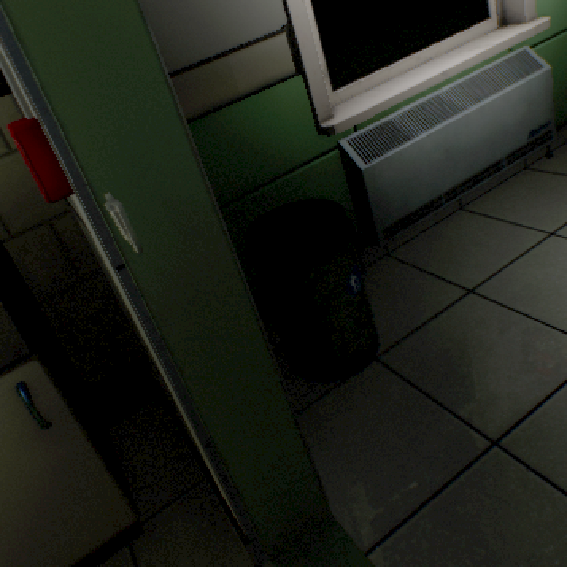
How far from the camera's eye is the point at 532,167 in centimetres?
278

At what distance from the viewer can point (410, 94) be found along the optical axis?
2111 mm

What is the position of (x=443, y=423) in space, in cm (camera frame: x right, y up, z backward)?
(48, -41, -165)

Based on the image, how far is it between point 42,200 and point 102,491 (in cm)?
90

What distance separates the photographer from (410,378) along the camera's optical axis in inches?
71.8

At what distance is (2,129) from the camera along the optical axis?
57.6 inches

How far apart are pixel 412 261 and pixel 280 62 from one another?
109 centimetres

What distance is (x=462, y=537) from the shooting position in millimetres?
1376

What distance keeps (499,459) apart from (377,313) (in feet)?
2.49

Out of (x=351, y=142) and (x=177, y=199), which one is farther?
(x=351, y=142)

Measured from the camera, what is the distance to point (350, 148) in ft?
6.91

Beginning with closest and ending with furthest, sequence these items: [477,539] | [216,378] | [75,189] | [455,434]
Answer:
1. [75,189]
2. [216,378]
3. [477,539]
4. [455,434]

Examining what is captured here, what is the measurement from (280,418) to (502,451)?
68 centimetres

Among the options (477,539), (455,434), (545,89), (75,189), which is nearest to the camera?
(75,189)

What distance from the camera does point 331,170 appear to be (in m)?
2.16

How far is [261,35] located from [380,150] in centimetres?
69

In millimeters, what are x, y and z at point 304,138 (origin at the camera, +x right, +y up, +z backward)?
(81, 602, -2037)

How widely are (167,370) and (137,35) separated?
2.16 feet

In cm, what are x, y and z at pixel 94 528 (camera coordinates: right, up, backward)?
(-52, -66, -146)

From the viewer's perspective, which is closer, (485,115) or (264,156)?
(264,156)

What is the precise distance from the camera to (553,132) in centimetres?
264

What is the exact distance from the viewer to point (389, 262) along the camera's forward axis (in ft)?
7.94

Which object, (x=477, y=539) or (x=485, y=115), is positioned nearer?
(x=477, y=539)
